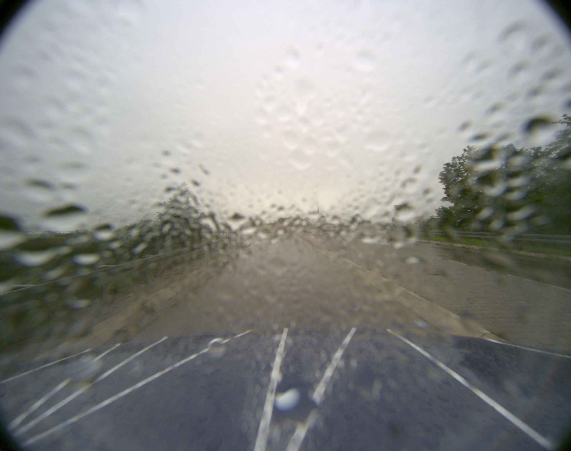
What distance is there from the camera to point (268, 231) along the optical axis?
117 ft

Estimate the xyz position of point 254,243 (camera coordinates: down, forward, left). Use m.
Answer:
(1.69, 18.34, 2.81)

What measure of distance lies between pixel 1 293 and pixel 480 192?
173 feet

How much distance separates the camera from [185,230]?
21643 millimetres

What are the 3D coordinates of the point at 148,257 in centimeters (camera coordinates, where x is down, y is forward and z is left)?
(308, 1960, 1333)

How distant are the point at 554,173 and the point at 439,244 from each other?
8231 mm

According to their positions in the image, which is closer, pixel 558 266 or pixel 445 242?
pixel 558 266

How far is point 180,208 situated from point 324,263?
65.6ft

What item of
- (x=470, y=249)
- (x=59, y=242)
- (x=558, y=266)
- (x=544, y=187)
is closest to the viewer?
(x=558, y=266)

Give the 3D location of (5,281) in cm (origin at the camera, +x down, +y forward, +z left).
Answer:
(730, 2647, 3665)

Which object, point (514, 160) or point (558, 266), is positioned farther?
point (514, 160)

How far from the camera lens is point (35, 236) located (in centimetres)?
3148

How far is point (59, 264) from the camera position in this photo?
94.1 feet

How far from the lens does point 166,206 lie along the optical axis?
21245 mm

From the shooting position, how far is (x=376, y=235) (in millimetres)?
25587

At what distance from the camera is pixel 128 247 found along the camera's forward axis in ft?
59.4

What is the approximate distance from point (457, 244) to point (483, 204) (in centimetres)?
763

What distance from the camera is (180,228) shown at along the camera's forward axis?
2124 cm

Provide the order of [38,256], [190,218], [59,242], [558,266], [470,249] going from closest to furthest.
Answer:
1. [558,266]
2. [470,249]
3. [190,218]
4. [38,256]
5. [59,242]

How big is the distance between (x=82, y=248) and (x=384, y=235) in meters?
40.8

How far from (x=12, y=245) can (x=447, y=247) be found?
51.4 meters

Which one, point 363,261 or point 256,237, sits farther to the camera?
point 256,237

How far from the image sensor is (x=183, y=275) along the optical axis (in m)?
6.61
